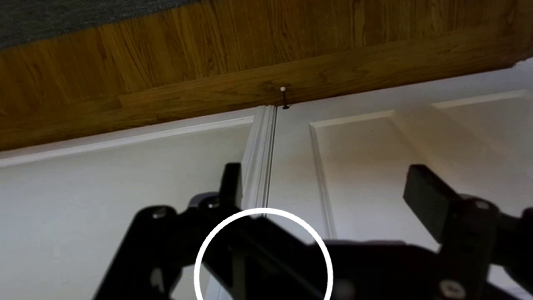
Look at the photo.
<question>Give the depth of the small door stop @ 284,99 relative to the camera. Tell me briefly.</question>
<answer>Somewhere near 1.126 meters.</answer>
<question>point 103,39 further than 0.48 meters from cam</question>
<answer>yes</answer>
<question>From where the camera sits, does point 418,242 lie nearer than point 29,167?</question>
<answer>yes</answer>
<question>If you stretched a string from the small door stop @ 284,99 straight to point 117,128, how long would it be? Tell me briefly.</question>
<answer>Just about 0.694 meters.</answer>
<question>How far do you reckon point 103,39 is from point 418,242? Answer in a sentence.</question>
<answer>It comes to 1.156 meters.</answer>
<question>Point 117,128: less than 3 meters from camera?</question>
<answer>yes</answer>
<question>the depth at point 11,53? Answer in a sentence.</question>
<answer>I'd estimate 1.129 meters.</answer>
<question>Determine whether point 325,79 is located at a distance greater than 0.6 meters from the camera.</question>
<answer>yes</answer>
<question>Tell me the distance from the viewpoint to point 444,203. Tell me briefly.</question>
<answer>Approximately 0.127 meters.</answer>
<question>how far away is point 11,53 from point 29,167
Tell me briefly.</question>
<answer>Estimated: 0.428 meters.</answer>
